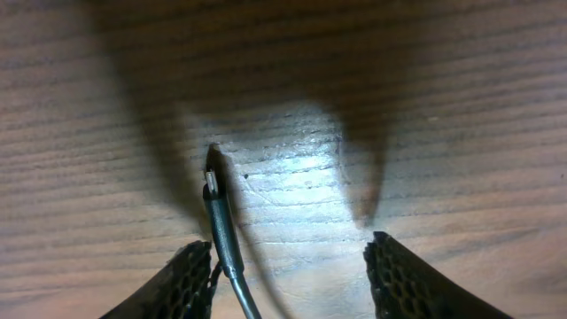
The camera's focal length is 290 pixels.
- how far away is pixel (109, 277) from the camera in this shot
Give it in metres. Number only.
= 0.114
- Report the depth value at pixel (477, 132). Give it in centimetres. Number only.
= 7.7
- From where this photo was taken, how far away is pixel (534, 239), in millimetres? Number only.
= 108
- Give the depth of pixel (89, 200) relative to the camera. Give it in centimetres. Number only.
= 8.8
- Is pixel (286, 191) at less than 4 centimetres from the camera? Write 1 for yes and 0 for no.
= 0
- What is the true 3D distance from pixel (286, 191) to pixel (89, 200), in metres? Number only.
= 0.061
